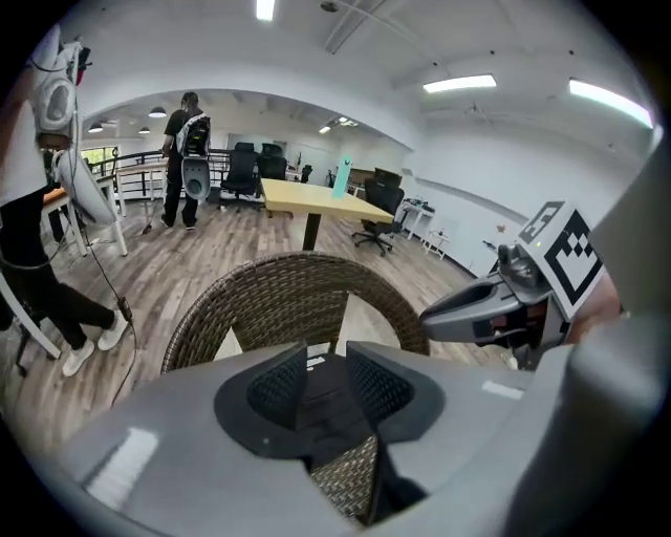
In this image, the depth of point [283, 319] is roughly 1.1ft.
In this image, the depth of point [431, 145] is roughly 9.8ft.
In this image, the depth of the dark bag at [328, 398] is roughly 1.0ft.
